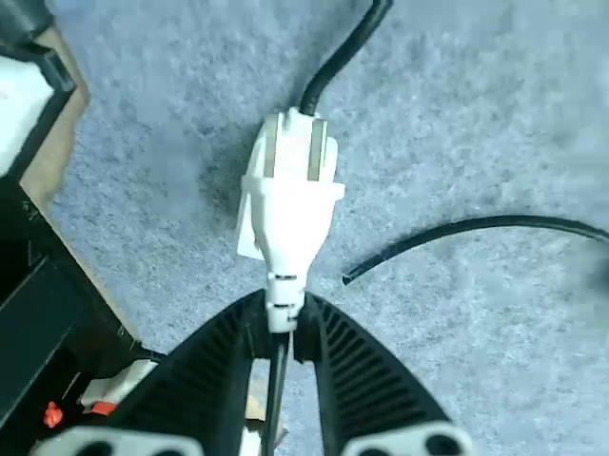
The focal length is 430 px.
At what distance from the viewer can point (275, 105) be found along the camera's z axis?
14.7cm

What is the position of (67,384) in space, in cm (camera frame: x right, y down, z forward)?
(-13.7, 8.6, 23.8)

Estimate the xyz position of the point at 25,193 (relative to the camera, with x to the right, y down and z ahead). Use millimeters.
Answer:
(-120, -14, 178)

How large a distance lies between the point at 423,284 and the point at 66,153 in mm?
157

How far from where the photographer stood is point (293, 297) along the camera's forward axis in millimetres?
123

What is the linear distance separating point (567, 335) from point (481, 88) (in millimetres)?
136

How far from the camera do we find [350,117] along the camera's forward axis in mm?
148

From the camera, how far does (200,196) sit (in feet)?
0.57

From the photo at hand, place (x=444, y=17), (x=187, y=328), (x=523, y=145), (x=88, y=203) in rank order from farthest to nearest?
(x=187, y=328) > (x=88, y=203) > (x=523, y=145) > (x=444, y=17)

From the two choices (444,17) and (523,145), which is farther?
(523,145)

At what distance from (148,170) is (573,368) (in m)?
0.22

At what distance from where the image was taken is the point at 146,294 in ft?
0.69

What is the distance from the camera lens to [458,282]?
191 mm

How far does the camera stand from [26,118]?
0.14 metres

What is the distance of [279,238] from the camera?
12.3cm

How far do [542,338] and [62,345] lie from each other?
9.62 inches

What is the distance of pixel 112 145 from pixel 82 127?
0.01 metres

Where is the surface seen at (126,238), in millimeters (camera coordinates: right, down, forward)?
(-83, 5, 189)

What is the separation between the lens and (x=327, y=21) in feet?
0.42

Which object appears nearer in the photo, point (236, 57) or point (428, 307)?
point (236, 57)

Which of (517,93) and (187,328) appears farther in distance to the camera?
(187,328)

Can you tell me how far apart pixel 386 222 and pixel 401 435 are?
10.6 cm

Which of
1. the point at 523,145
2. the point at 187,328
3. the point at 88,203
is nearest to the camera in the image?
the point at 523,145
